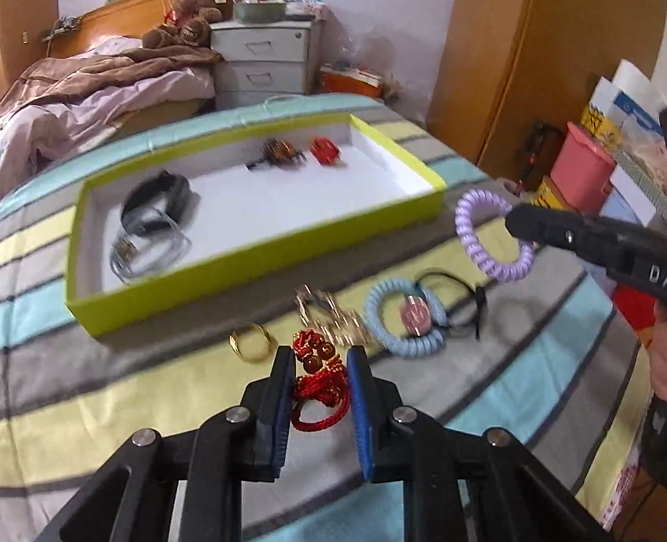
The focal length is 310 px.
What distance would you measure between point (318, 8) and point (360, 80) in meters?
0.406

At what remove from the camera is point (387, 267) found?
21.2 cm

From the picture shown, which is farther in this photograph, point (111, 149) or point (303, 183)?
point (111, 149)

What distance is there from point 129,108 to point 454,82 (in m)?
1.223

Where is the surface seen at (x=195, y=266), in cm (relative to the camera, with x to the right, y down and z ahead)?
(-7.4, -0.3, 15.5)

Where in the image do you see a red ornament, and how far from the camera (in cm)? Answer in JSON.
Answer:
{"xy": [324, 150], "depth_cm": 28.3}

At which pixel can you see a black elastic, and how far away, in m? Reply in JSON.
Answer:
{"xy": [457, 295], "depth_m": 0.204}

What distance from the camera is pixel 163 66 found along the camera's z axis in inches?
30.77

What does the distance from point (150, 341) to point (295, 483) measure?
0.366 ft

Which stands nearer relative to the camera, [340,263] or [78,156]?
[340,263]

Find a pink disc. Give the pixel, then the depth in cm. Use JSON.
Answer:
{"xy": [404, 320], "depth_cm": 17.9}

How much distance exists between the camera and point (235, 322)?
172 mm

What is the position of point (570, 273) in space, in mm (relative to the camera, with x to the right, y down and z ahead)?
(233, 1, 239)

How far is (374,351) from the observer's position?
171 mm

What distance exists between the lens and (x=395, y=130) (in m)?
0.368

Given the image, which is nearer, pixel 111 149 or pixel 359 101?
pixel 111 149

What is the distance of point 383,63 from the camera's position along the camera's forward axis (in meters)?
1.316

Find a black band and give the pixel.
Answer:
[159, 200]

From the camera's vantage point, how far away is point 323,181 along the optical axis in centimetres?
26.8

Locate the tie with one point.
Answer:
[477,230]

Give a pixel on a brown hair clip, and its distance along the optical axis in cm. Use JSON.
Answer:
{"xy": [280, 154], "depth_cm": 26.9}

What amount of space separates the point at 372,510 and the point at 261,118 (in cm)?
40.3

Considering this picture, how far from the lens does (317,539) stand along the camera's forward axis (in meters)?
0.101
